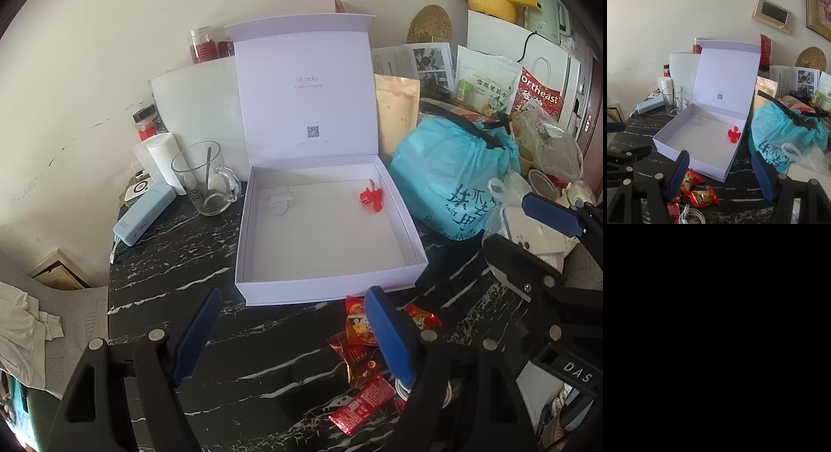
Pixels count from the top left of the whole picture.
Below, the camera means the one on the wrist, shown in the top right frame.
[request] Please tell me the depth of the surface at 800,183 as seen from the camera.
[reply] about 6.1 centimetres
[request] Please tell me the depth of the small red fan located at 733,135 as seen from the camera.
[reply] about 36.7 centimetres
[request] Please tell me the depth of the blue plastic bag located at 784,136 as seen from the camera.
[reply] about 21.4 centimetres
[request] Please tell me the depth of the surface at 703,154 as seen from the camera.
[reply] about 32.6 centimetres
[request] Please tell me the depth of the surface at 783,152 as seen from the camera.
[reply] about 19.8 centimetres
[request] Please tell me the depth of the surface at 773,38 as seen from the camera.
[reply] about 52.9 centimetres
